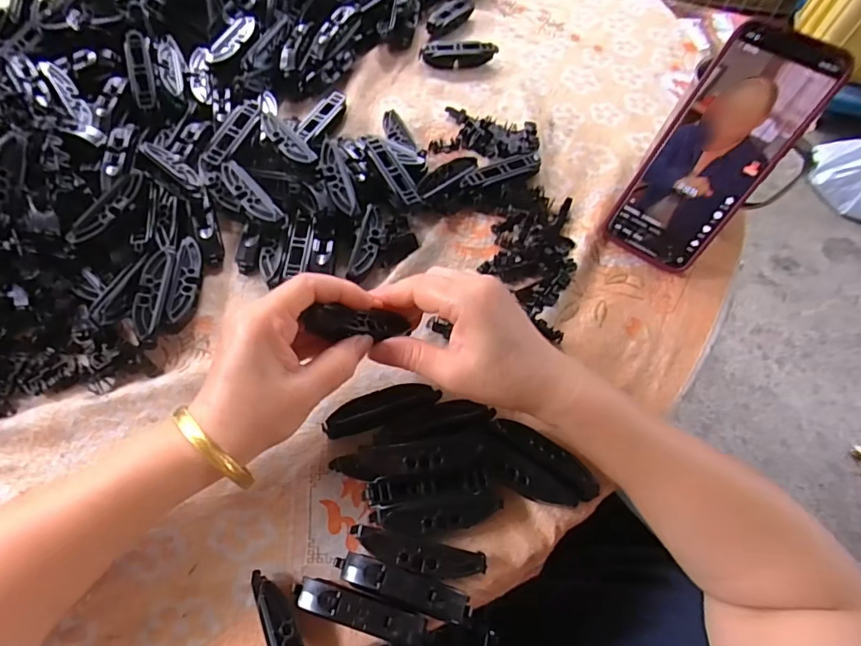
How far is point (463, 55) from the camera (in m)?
0.47
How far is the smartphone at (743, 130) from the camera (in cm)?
34.5
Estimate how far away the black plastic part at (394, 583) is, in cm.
27.5
